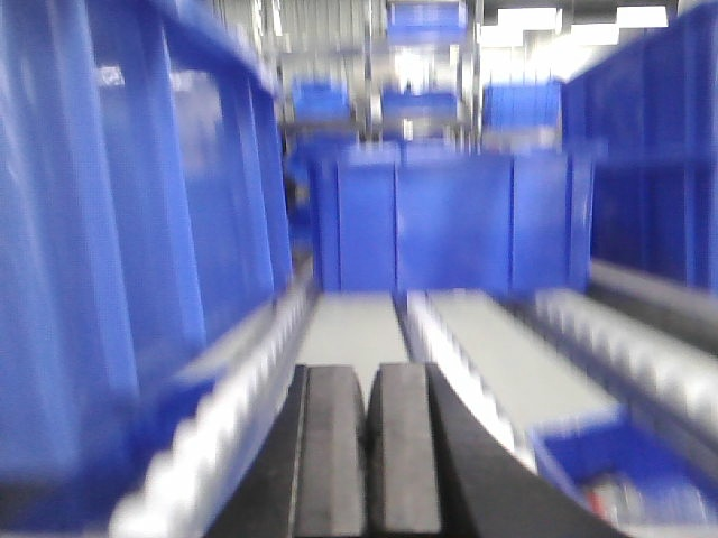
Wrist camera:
From where the picture was taken, the spot at [183, 296] is about 11.7 in away.
Comparing the spot at [18, 189] with the spot at [420, 353], the nearer to the camera is the spot at [18, 189].
The straight-line distance between the spot at [420, 353] and the spot at [522, 206] is 9.5 in.
The range from the camera to the spot at [164, 278] is 10.8 in.
Comparing the spot at [605, 184] with the spot at [604, 337], the nearer to the camera is the spot at [604, 337].
